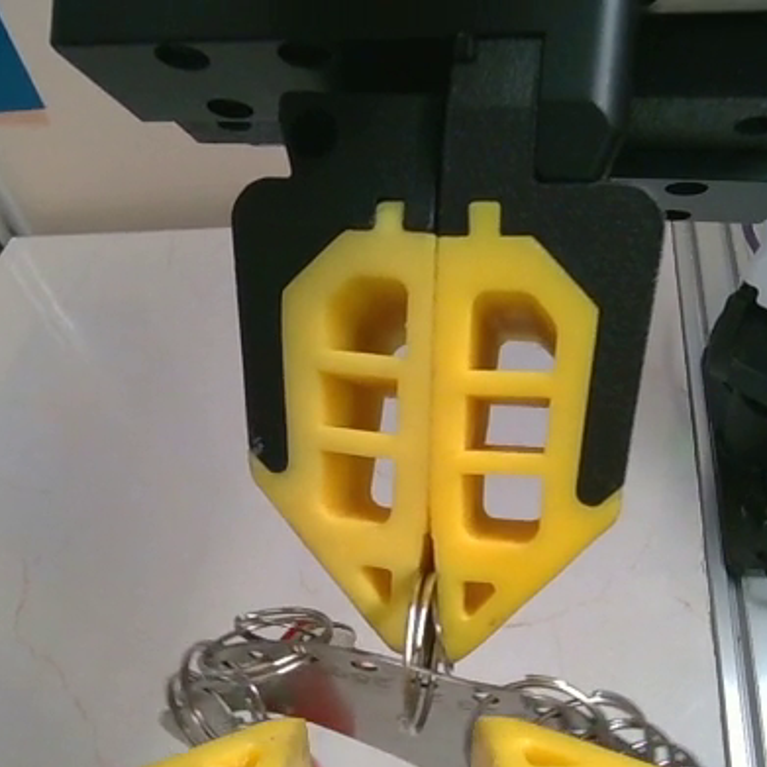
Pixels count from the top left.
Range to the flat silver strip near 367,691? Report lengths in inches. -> 4.7
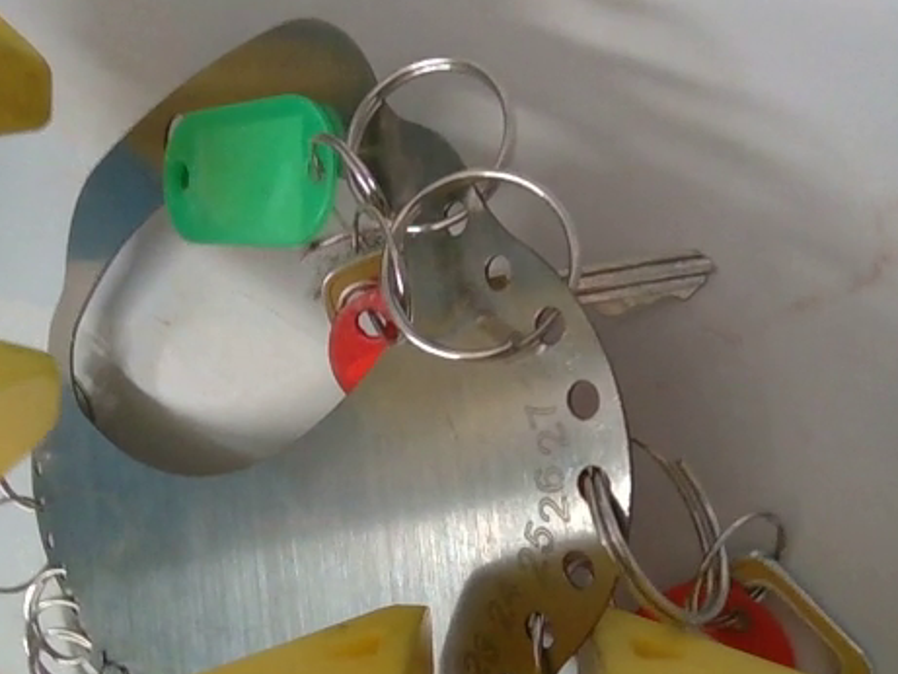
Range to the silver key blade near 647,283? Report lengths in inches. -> 4.4
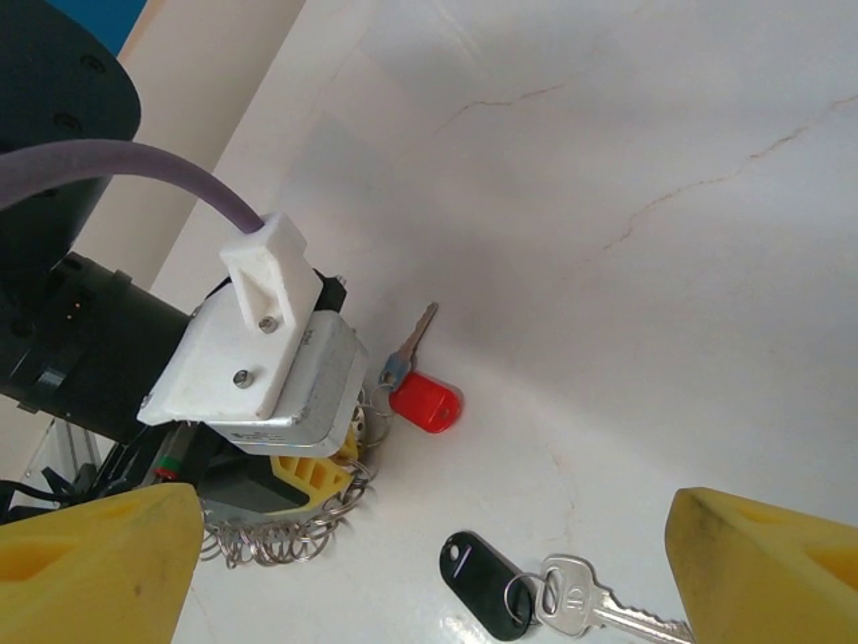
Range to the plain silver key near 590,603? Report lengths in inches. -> 6.9
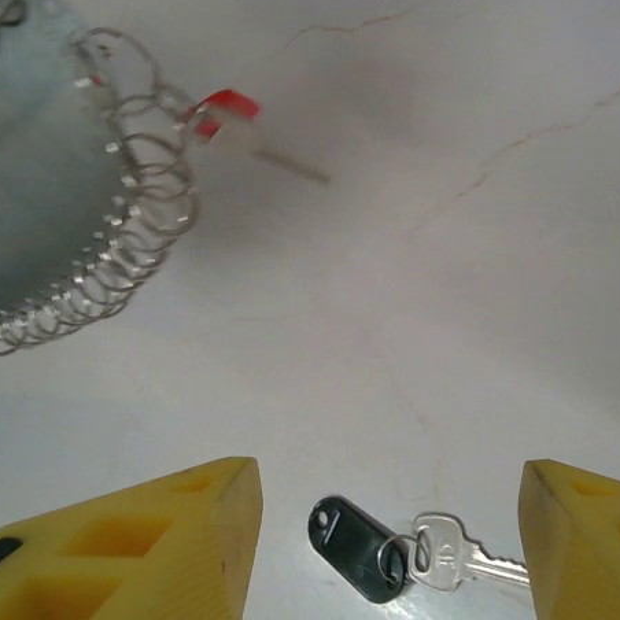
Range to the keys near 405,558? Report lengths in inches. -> 7.6
